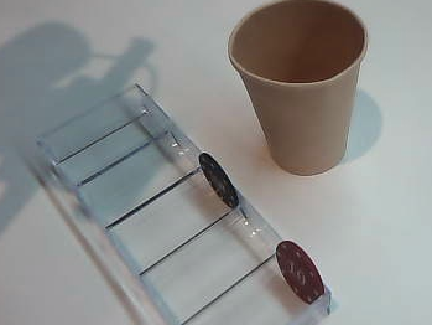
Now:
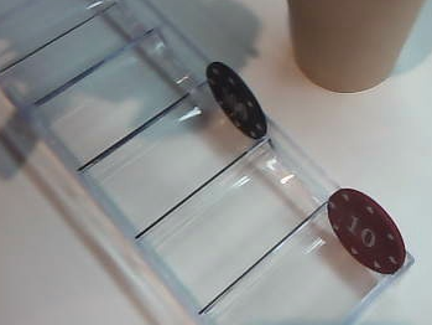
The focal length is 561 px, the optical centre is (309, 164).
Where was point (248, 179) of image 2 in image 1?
[224, 235]
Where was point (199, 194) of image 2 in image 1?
[188, 246]
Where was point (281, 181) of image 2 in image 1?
[248, 237]
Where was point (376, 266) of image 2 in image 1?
[308, 299]
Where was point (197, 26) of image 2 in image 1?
[200, 128]
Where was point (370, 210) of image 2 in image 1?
[298, 255]
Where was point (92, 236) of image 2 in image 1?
[110, 274]
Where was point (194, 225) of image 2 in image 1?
[182, 267]
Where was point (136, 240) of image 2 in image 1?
[140, 276]
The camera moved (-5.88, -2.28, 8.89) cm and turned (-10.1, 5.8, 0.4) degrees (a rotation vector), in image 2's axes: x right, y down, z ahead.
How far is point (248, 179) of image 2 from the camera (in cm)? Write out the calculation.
Match in image 1: (224, 235)
Lens distortion: small
With the camera's turn undone = (224, 235) rotated by (10.1, -5.8, -0.4) degrees = (166, 137)
Shift in x = 166 − 248 = -82 px
Pixels from centre = 166 − 309 = -143 px
Depth = (focal length × move right − pixels from centre × move ahead) / shift = (561 × (-5.88) − (-143) × 8.89) / (-82) = (-3298.68 − (-1271.27)) / (-82) = -2027.41 / (-82) = 24.7 cm
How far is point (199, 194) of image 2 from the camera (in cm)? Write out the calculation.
Match in image 1: (188, 246)
Lens distortion: small
With the camera's turn undone = (188, 246) rotated by (10.1, -5.8, -0.4) degrees = (129, 148)
Shift in x = 129 − 199 = -70 px
Pixels from centre = 129 − 309 = -180 px
Depth = (focal length × move right − pixels from centre × move ahead) / shift = (561 × (-5.88) − (-180) × 8.89) / (-70) = (-3298.68 − (-1600.2)) / (-70) = -1698.48 / (-70) = 24.3 cm
